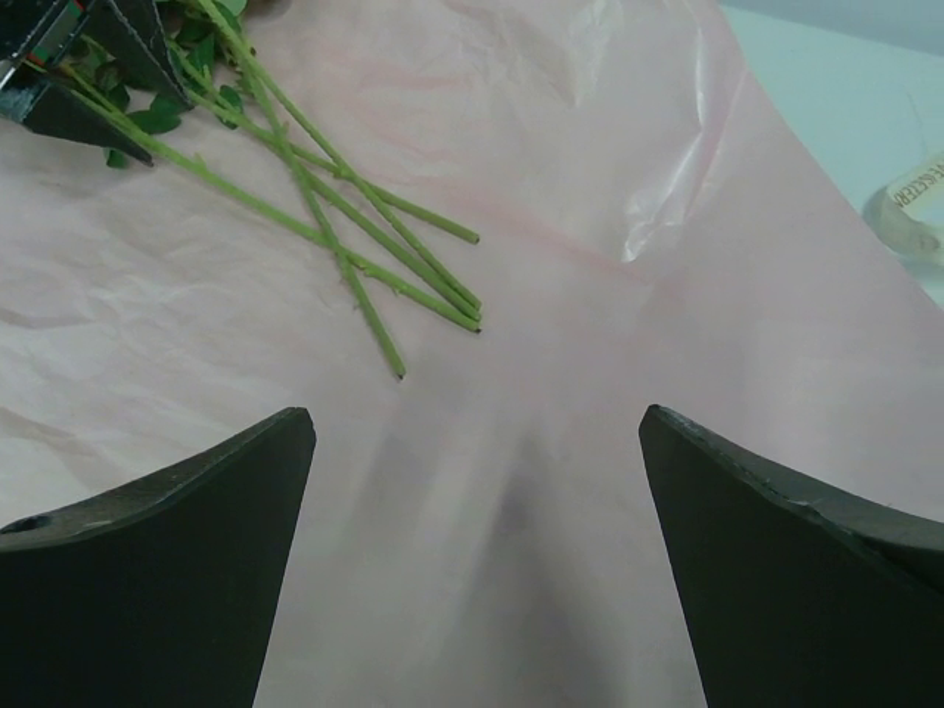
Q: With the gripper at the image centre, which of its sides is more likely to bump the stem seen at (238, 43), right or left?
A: left
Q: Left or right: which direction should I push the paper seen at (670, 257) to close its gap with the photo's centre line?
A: left
